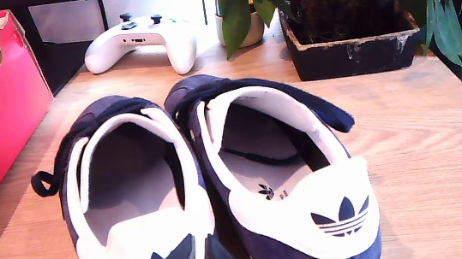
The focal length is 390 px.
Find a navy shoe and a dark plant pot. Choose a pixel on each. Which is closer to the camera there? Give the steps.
Navy shoe: at (299, 199), depth ≈ 18.4 cm
Dark plant pot: at (382, 52), depth ≈ 40.0 cm
Depths: 18.4 < 40.0
Closer: navy shoe
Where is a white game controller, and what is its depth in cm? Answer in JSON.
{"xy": [152, 29], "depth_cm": 50.7}
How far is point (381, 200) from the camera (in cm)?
28.0
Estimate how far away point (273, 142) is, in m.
0.297
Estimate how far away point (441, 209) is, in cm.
26.5
